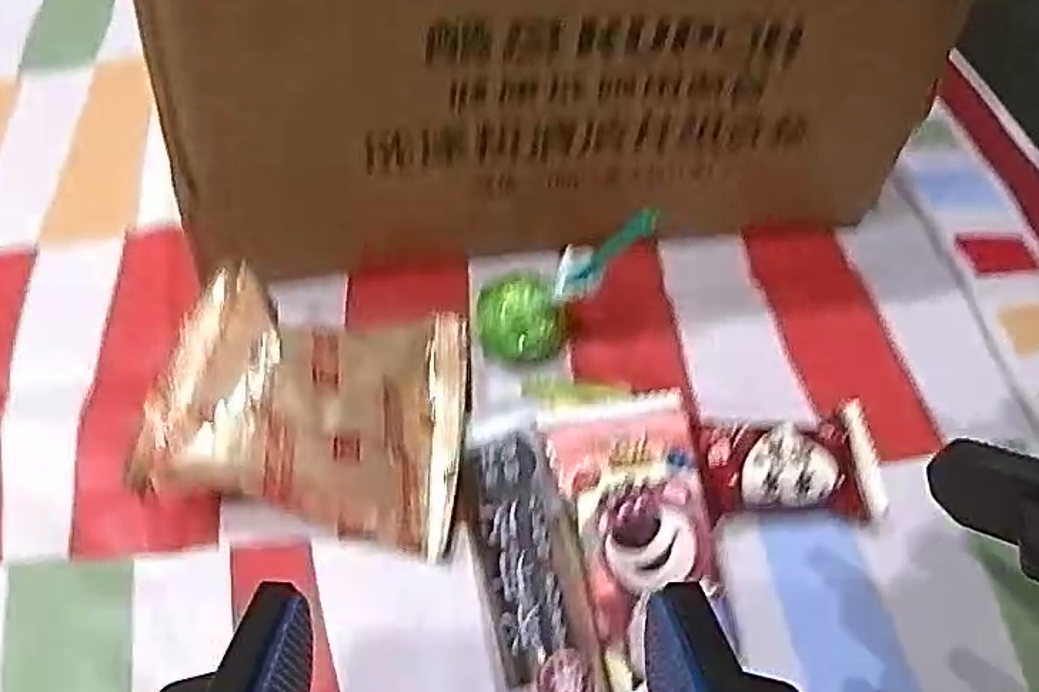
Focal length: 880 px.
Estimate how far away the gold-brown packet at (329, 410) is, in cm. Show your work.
Physical span: about 7.8 cm
Edges: (165, 370), (463, 443)
Span in the image = sqrt((463 - 165)^2 + (443 - 370)^2) = 307 px
Depth = focal length * physical span / span in the image = 880 * 7.8 / 307 = 22.4 cm
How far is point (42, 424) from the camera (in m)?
0.235
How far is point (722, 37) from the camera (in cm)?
21.3
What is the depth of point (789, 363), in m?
0.264
